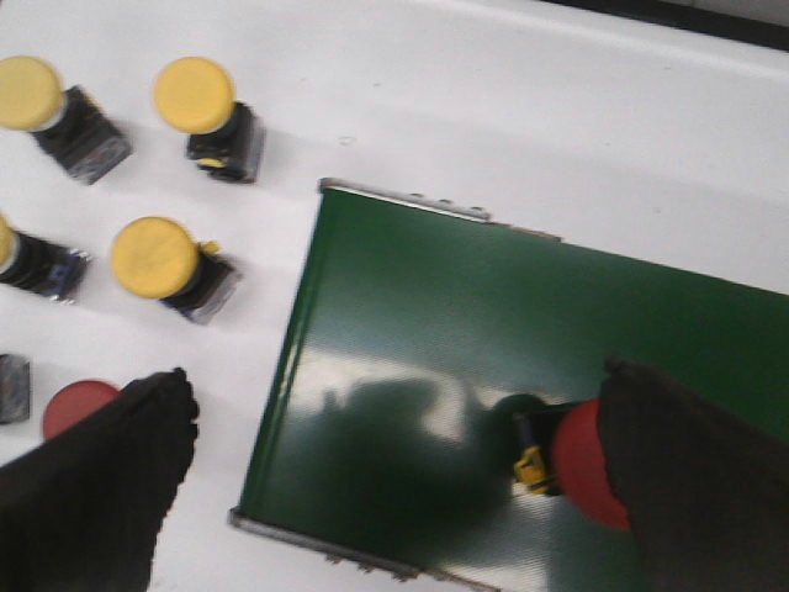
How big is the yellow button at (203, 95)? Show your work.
Real size ≈ 3.6 cm
Edges: (154, 95), (233, 95)
Size in pixels = 233 - 154 = 79 px
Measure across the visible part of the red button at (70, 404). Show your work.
Real size ≈ 2.9 cm
Edges: (43, 422), (105, 382)
Size in pixels = √((105 - 43)² + (422 - 382)²) = 74 px
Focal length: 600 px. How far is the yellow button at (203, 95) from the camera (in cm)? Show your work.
Depth = focal length × real size / size in pixels = 600 × 3.6 / 79 = 27.3 cm
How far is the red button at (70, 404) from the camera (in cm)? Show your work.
Depth = focal length × real size / size in pixels = 600 × 2.9 / 74 = 23.5 cm
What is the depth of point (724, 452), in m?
0.074
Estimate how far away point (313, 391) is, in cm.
26.0
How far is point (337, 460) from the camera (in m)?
0.254
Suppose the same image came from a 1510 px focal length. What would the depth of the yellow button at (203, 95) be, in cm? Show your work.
Depth = focal length × real size / size in pixels = 1510 × 3.6 / 79 = 68.8 cm
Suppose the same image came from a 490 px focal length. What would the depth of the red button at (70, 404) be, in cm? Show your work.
Depth = focal length × real size / size in pixels = 490 × 2.9 / 74 = 19.2 cm
